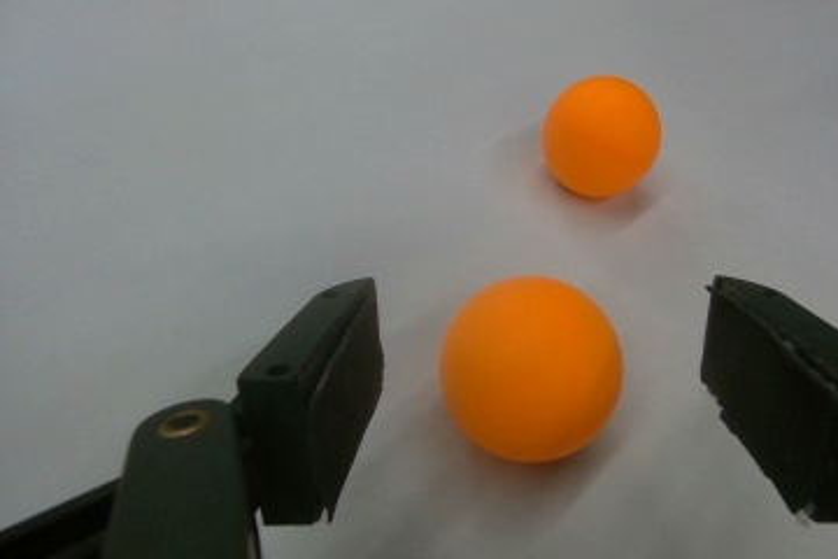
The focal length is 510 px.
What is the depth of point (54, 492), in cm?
10.4
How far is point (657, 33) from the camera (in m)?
0.28
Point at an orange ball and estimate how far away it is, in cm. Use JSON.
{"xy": [531, 366], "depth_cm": 9.5}
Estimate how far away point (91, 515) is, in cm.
5.8
